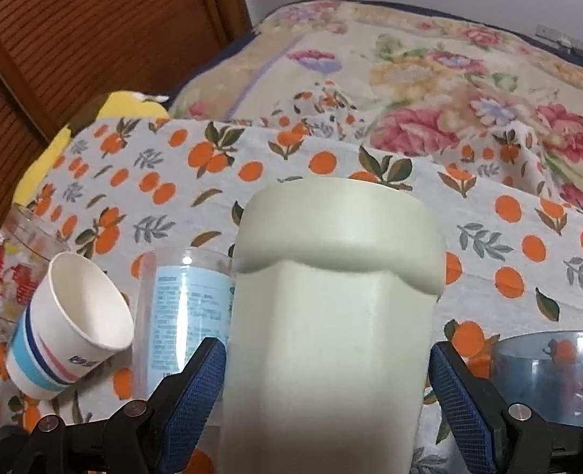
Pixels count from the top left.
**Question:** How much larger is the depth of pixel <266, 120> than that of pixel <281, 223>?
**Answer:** around 20.1 inches

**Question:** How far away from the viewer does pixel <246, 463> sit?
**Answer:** around 3.5 inches

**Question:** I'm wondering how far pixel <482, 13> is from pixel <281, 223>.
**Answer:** around 78.9 inches

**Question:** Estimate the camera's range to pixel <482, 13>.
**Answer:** around 50.5 inches

